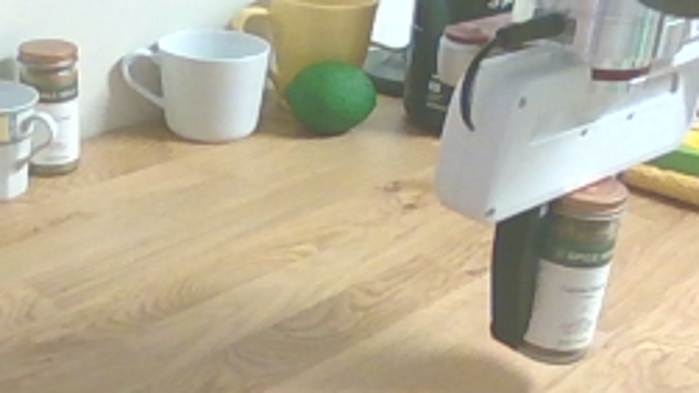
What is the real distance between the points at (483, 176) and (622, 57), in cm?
9.1
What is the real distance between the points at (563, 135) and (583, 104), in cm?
2.1
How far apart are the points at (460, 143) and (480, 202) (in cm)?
3.0
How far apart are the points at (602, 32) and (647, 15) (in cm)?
2.2
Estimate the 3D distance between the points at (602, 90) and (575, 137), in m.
0.03
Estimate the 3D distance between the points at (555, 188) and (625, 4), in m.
0.10
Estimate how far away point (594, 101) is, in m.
0.56
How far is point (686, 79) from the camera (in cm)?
61.5
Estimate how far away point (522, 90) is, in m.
0.51
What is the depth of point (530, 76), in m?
0.52
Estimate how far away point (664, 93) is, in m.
0.60
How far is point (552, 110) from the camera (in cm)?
54.2
